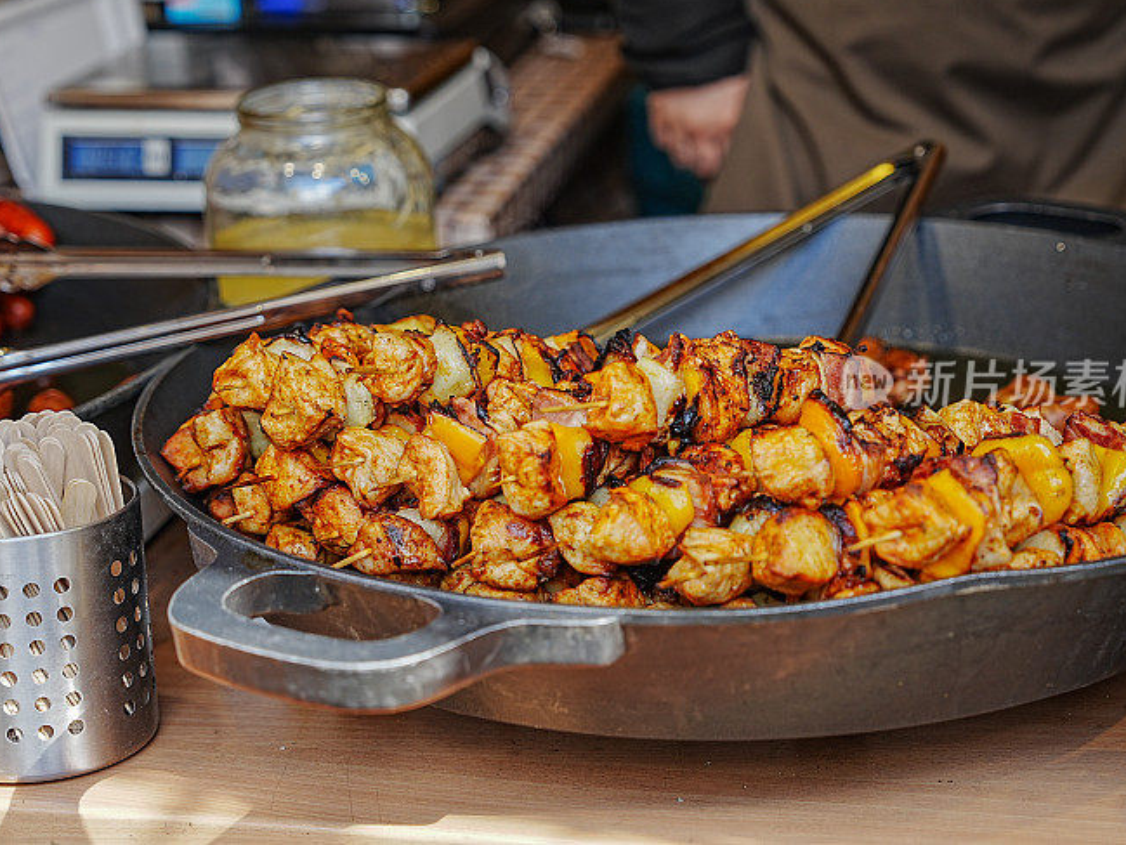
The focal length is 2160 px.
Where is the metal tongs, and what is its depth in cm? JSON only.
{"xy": [146, 339], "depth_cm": 115.9}
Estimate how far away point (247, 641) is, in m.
0.938
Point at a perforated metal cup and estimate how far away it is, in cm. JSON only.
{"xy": [33, 649], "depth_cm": 103.1}
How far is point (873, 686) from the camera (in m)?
0.989
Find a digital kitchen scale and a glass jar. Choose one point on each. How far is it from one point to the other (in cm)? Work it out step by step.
Digital kitchen scale: pixel (202, 87), depth: about 187.4 cm
Glass jar: pixel (316, 179), depth: about 142.2 cm
Difference in the image plane: about 18.9 cm
Depth difference = 187.4 - 142.2 = 45.2 cm
Distance = sqrt(difference in the image plane^2 + depth difference^2) = sqrt(18.9^2 + 45.2^2) = 49.0 cm
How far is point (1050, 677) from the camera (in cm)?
101.0
